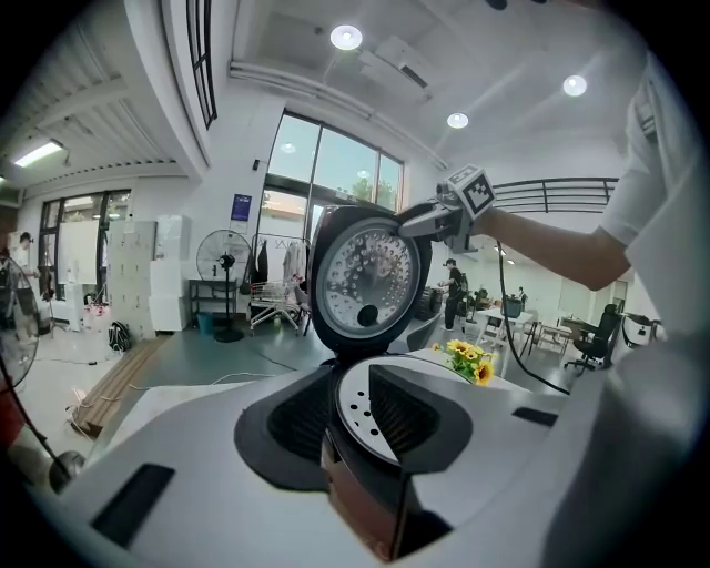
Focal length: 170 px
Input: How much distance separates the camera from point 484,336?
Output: It's about 1.81 m away.
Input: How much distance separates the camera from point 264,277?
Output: It's about 2.57 m away.
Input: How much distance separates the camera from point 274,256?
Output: It's about 2.83 m away.
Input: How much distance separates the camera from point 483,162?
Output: It's about 3.22 m away.
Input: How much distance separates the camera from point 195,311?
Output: It's about 2.09 m away.
